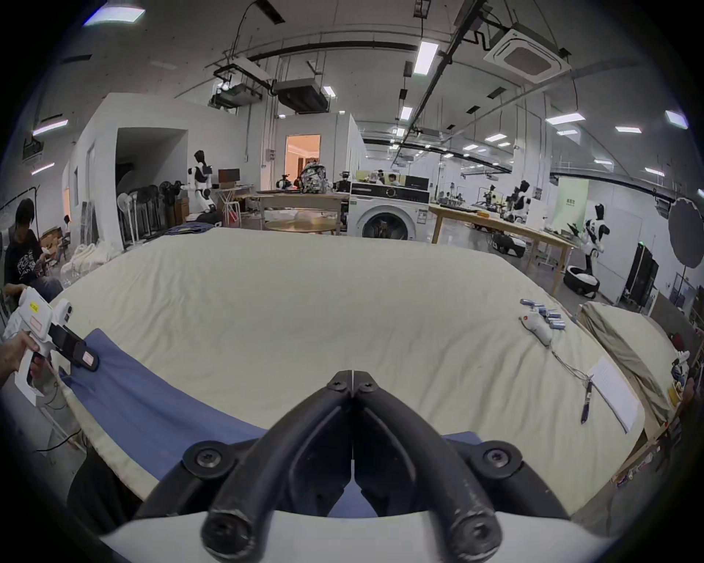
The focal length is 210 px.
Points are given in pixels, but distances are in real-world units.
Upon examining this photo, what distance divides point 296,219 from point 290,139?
18.012 ft

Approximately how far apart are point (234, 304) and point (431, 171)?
820.3cm

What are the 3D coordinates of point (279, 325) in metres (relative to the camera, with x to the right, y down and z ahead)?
(-0.144, 0.087, 0.392)

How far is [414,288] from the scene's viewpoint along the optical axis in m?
0.576

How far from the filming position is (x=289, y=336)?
368mm

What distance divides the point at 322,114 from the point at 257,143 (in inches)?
83.50

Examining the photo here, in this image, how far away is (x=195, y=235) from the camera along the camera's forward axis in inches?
35.75

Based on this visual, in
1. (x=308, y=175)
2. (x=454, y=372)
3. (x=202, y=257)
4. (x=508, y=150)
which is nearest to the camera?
(x=454, y=372)

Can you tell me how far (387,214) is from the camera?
1.474 metres

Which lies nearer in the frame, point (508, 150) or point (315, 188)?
point (315, 188)

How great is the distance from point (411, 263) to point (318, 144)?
6.368 meters

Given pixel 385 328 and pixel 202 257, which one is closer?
pixel 385 328

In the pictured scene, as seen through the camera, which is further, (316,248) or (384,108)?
(384,108)

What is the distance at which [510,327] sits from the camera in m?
0.415

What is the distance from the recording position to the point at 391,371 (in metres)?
0.313

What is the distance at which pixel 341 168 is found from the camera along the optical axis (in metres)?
5.649

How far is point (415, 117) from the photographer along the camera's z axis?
557.0 centimetres

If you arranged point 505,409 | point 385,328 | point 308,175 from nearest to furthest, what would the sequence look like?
point 505,409
point 385,328
point 308,175

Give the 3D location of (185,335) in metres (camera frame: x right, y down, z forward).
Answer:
(-0.331, 0.107, 0.320)

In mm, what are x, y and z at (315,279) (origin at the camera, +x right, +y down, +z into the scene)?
(-103, -5, 579)

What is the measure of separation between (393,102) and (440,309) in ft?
28.713

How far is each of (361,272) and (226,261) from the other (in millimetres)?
472

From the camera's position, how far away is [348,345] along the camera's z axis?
36.0 cm
